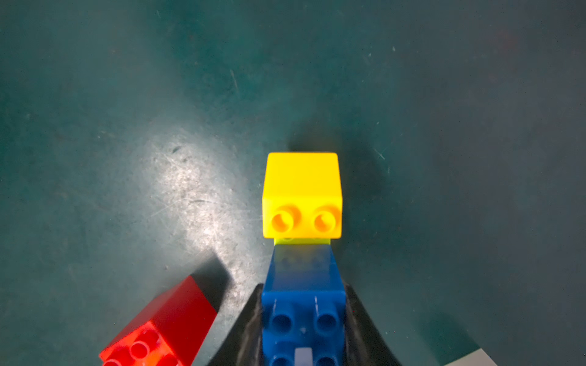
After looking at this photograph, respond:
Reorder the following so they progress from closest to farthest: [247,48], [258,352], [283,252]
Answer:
[258,352]
[283,252]
[247,48]

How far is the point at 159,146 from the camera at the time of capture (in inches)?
5.16

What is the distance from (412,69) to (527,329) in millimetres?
194

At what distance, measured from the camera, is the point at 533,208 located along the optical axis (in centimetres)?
14.2

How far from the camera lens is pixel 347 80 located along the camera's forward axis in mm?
131

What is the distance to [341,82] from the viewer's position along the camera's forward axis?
0.429 feet

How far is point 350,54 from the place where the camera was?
0.425 ft

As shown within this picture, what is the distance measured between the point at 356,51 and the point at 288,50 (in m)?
0.043

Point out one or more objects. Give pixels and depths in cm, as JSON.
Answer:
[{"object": "blue brick", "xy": [303, 278], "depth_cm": 8.4}, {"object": "yellow brick", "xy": [301, 181], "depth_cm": 9.8}, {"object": "loose red brick", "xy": [165, 330], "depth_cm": 10.4}]

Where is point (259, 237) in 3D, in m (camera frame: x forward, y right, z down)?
(0.139, -0.023, 0.036)

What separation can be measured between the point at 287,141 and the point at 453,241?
5.17 inches

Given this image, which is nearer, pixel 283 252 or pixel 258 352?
pixel 258 352

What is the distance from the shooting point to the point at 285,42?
128 mm

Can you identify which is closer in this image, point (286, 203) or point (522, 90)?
point (286, 203)

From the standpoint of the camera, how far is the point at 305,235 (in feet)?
0.313

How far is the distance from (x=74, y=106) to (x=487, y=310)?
1.005ft

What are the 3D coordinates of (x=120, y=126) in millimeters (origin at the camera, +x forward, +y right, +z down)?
(129, -110, -32)

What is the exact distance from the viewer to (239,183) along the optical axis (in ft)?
0.443
